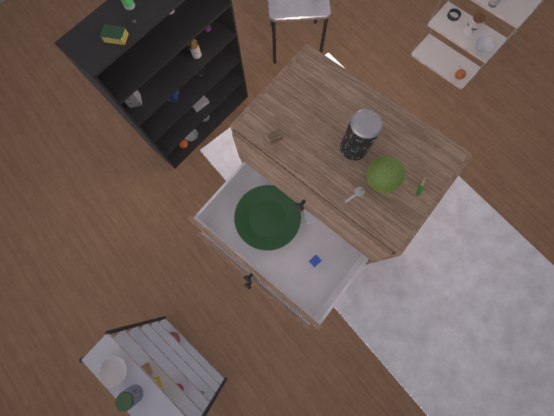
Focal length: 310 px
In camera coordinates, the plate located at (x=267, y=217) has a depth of 3 ft.
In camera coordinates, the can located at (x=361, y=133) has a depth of 2 ft.
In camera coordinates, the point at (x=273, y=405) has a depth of 7 ft.
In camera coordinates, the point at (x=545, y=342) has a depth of 4 ft.
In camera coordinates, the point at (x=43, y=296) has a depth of 7 ft.
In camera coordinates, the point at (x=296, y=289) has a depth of 3 ft.
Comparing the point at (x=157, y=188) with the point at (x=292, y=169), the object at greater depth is the point at (x=157, y=188).
